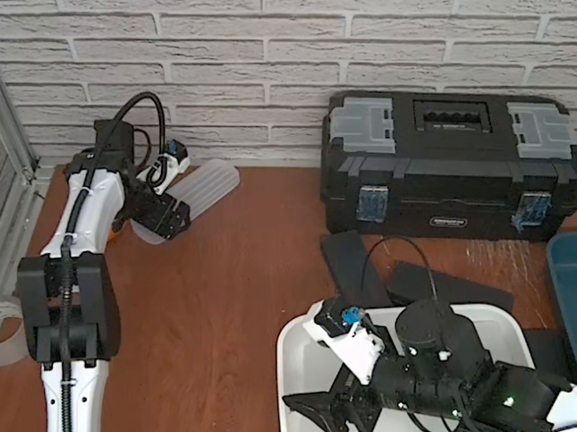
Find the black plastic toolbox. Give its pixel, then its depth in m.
(396, 163), 0.998 m
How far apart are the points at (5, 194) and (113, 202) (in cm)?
48.1
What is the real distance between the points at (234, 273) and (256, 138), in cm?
29.2
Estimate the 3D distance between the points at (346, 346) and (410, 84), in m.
0.633
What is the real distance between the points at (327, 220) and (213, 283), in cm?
22.2
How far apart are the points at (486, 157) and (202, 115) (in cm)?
51.7
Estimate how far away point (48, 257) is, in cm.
72.5
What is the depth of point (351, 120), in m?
1.057
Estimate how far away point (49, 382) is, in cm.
70.9
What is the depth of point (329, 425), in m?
0.654
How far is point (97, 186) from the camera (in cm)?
83.4
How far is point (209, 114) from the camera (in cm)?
119.3
